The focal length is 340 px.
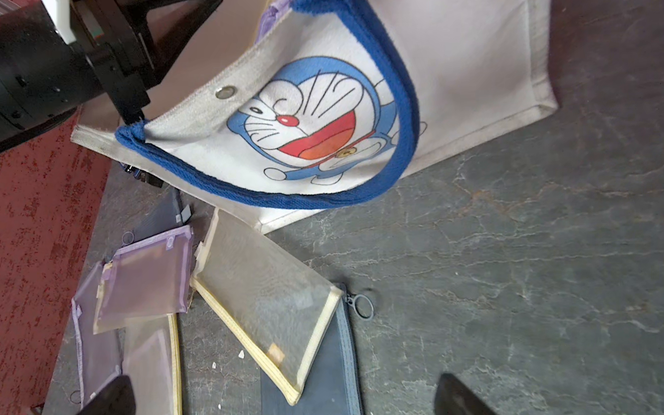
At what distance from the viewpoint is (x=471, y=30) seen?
22.4cm

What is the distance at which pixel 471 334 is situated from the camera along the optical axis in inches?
11.35

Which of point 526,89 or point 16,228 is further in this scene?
point 16,228

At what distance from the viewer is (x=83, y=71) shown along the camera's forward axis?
18.0cm

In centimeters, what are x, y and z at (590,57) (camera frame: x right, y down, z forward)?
(20.0, -11.1, 30.3)

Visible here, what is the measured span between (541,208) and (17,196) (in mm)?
870

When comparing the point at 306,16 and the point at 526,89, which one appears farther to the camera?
the point at 526,89

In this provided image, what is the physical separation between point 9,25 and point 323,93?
187 millimetres

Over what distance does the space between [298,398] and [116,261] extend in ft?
1.368

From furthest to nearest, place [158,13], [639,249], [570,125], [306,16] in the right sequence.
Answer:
[570,125] → [639,249] → [158,13] → [306,16]

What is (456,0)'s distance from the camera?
8.02 inches

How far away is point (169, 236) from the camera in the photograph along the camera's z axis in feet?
1.588

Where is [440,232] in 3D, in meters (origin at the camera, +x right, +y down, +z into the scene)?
(0.094, 0.021, 0.321)

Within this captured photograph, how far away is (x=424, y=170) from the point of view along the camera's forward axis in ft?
1.129

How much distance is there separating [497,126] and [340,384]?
26.0cm

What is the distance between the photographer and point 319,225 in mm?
389

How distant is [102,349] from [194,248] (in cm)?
25.9

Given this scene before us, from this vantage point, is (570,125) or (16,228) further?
(16,228)

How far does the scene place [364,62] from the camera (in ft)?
0.716

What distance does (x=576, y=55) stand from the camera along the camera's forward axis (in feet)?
1.011

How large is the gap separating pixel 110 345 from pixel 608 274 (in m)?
0.647

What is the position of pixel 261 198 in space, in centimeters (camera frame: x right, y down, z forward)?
(-6.2, -0.8, 27.9)

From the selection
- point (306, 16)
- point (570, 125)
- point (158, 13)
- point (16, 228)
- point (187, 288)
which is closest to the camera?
point (306, 16)
